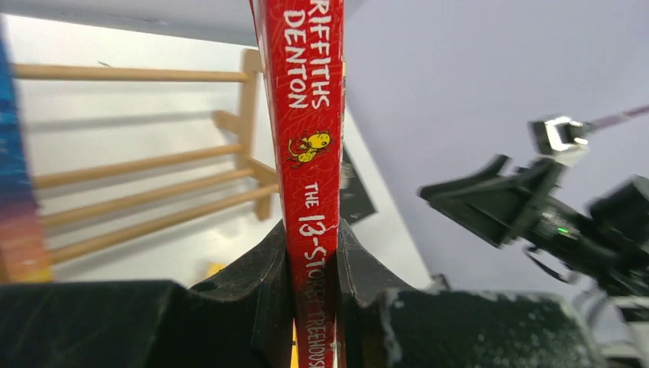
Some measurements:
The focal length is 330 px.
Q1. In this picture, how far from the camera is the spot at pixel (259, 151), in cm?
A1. It's about 64.4 cm away.

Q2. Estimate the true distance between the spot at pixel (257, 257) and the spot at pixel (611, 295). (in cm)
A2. Looks like 41.2 cm.

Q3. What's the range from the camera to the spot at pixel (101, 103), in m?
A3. Around 0.477 m.

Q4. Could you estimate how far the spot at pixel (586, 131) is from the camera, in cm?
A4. The camera is 34.3 cm from the spot at pixel (586, 131).

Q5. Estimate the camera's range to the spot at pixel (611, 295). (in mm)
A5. I'd say 343 mm.

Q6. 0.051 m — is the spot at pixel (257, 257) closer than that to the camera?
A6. no

